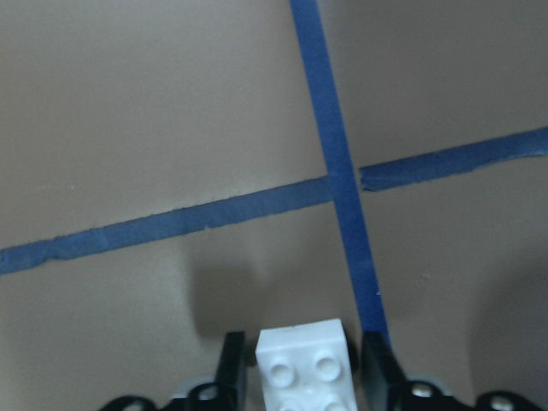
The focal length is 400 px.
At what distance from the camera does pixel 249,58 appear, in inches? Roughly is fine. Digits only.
6
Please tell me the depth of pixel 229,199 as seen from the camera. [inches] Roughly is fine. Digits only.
6
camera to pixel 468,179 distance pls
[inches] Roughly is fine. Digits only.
6
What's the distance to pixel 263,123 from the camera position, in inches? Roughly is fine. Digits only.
6
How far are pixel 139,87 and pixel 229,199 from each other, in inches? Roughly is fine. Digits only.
2
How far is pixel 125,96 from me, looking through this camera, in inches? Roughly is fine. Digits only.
6
